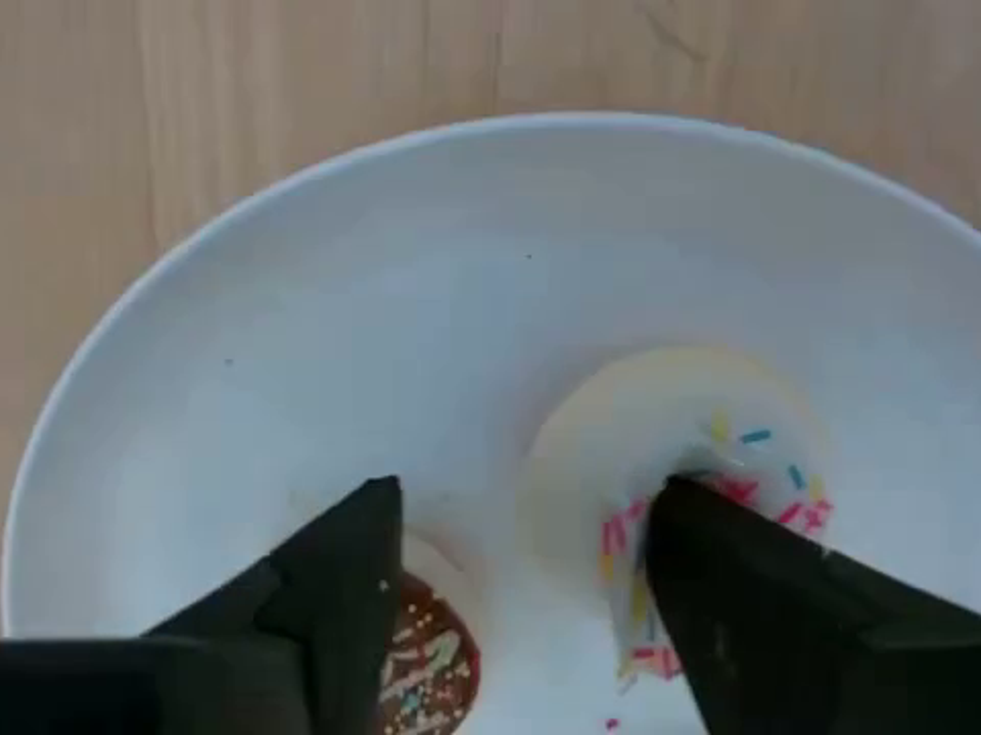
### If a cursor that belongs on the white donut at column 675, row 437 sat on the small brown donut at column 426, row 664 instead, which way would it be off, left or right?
left

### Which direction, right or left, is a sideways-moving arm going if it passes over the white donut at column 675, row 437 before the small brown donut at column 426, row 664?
left

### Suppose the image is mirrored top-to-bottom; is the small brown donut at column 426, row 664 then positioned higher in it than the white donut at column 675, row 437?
yes

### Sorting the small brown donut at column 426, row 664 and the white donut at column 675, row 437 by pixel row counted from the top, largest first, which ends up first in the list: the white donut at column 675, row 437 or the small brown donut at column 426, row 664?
the small brown donut

